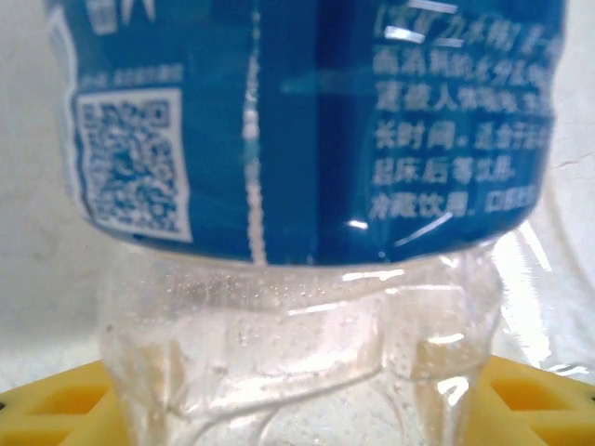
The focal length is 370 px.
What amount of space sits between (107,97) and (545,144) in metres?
0.214

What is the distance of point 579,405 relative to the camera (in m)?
0.060

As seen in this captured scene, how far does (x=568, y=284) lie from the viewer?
20.5cm

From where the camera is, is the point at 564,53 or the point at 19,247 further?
the point at 564,53

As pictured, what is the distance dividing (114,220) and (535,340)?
0.217m

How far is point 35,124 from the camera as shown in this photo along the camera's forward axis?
0.119m

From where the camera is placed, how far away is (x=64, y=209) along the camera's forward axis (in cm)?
12.2

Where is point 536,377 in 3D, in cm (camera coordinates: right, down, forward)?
(4.6, 2.9, 6.8)

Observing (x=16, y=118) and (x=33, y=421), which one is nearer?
(x=33, y=421)

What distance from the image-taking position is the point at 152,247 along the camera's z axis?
0.425ft

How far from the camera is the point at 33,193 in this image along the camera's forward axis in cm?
11.9

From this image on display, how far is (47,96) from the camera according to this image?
0.120 m

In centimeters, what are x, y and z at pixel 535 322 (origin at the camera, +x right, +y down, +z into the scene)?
(13.3, 5.4, 19.7)

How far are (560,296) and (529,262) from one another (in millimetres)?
32

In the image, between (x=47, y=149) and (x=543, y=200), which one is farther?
(x=543, y=200)

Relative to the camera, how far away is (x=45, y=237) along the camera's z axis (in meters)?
0.120

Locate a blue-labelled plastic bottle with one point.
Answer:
(307,122)

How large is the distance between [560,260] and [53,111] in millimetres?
251
